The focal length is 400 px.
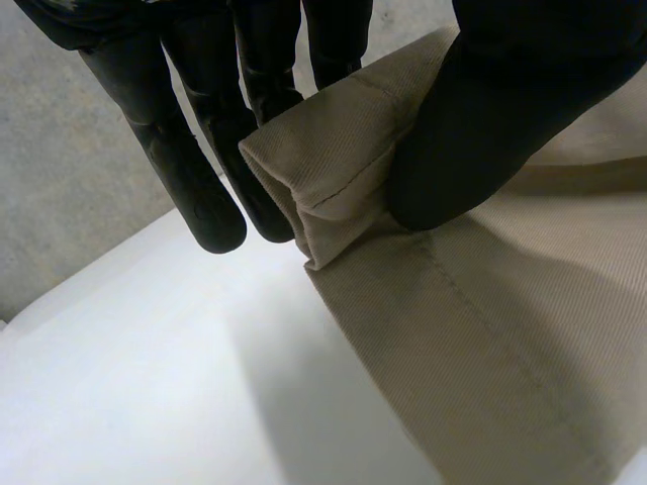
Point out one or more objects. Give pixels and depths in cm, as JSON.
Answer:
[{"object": "shorts", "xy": [334, 152], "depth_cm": 9.9}, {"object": "tabletop", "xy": [122, 384], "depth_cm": 26.6}]

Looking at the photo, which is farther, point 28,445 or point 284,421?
point 28,445

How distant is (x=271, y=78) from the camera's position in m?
0.137

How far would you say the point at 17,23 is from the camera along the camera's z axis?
505 millimetres

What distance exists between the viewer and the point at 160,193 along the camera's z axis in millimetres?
630

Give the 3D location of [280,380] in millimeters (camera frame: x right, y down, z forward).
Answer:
(-22, 68, 199)

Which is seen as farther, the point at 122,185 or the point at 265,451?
the point at 122,185

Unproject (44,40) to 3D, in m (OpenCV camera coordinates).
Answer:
(-0.369, -0.271, 0.520)

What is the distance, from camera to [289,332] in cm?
22.6

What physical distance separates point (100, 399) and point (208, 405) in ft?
0.350

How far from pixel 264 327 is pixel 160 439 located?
7.9 cm

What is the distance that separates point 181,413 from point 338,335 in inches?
3.79

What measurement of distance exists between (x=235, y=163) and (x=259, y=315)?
14.4 centimetres

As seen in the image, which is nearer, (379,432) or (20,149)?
(379,432)

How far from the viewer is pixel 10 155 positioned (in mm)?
542

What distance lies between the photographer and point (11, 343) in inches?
18.77

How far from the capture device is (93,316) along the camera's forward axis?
1.315 ft

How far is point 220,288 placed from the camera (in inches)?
12.23
